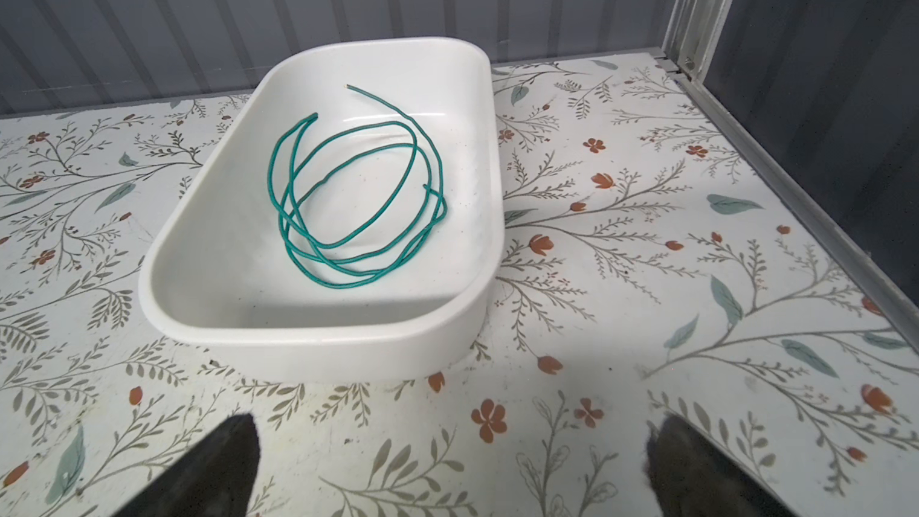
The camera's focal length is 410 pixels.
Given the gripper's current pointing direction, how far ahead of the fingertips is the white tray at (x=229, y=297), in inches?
4.6 in
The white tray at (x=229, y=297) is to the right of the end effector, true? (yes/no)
no
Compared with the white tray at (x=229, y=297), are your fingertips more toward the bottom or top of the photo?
bottom
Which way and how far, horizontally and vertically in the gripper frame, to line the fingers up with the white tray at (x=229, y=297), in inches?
left: 4.8 in, then down: 2.1 in
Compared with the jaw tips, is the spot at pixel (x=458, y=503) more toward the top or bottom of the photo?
bottom
